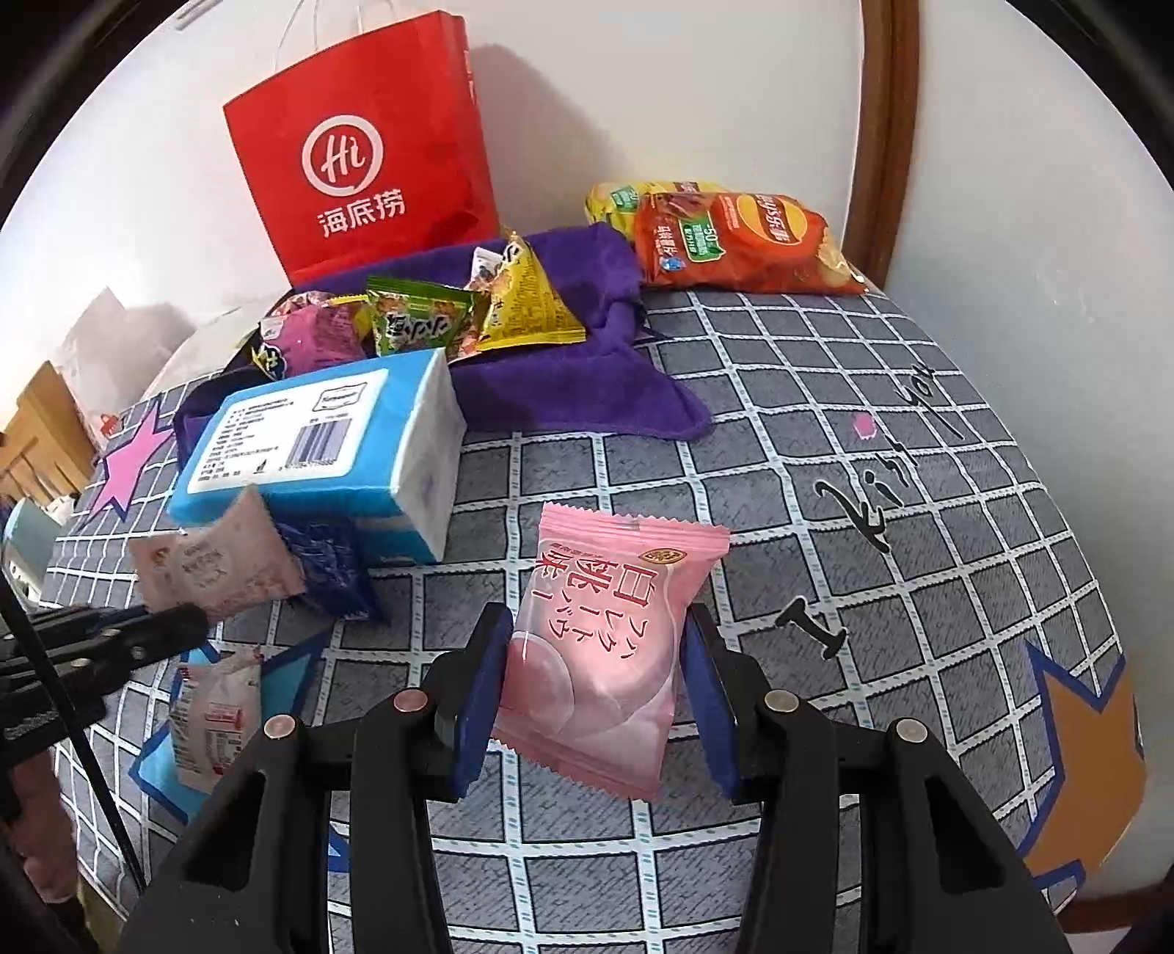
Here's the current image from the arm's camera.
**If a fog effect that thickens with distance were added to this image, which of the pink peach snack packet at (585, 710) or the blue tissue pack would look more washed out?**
the blue tissue pack

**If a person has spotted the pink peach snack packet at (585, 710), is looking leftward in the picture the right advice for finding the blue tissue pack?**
yes

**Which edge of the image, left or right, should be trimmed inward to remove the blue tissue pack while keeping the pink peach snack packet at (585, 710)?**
left

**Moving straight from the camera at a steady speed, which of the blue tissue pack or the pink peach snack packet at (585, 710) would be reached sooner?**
the pink peach snack packet

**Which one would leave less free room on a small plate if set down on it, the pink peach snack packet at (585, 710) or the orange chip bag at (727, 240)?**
the orange chip bag

